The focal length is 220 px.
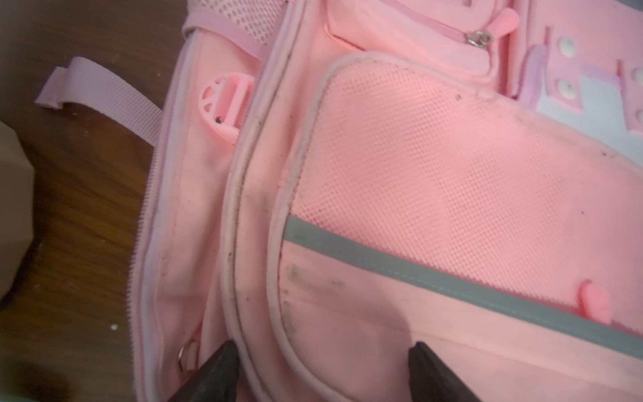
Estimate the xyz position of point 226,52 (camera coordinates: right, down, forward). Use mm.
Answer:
(-46, -71, 112)

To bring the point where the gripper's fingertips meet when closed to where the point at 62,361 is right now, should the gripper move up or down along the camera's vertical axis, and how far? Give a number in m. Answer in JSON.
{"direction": "down", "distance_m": 0.022}

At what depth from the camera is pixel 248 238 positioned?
94mm

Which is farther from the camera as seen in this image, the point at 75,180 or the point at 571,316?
the point at 75,180

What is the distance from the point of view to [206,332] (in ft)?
0.304

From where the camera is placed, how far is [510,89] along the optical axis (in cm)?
12.1

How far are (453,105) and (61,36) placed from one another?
231 millimetres

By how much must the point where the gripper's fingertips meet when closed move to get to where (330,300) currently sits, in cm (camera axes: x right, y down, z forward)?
(0.4, -1.2, 0.0)

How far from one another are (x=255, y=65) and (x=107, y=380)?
0.545ft

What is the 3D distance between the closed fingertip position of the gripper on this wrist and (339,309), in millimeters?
12

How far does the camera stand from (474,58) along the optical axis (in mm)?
120

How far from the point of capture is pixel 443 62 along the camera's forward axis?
0.377 ft

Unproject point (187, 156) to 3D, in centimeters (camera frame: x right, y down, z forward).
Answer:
(-5.9, -2.0, 10.0)

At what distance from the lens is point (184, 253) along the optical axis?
96 millimetres

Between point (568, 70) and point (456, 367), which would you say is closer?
point (456, 367)

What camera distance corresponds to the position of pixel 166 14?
0.154 metres

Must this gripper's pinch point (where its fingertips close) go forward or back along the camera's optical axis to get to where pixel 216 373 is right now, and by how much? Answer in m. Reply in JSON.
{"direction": "back", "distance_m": 0.023}

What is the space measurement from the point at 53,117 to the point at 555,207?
277 millimetres

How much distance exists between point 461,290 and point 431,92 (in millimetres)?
86

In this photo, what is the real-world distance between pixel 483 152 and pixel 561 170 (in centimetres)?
4.5

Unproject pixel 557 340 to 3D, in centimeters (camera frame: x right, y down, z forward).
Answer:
(10.9, 5.8, 10.3)

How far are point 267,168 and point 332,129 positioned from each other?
0.033 m

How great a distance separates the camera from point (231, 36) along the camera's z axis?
110mm

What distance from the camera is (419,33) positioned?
0.112 m

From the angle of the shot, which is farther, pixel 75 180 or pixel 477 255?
pixel 75 180
